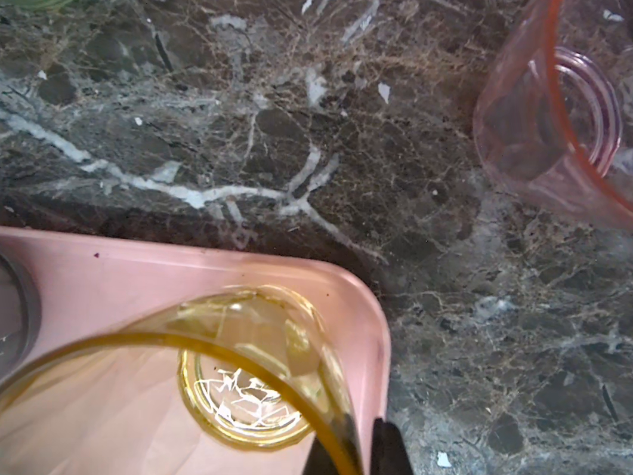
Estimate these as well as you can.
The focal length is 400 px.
For the log: distance between the surface at (283,84) and the surface at (391,24)? I need it in cm. Round it.
5 cm
Range to the surface at (445,194)? I need it in cm. Round it.
18 cm
i need the depth for the surface at (391,24)
I need it in cm. Round it.
17 cm
What depth would a depth sensor at the camera report for the surface at (283,84)? I need it in cm. Round it.
18 cm
Depth reading at the surface at (250,225)? I need it in cm. Round it.
18 cm
Give me the depth of the surface at (227,31). I need it in cm. Round it.
18 cm
If I'm looking through this camera, how far away is the surface at (235,286)? I need it in cm. Round it.
18 cm
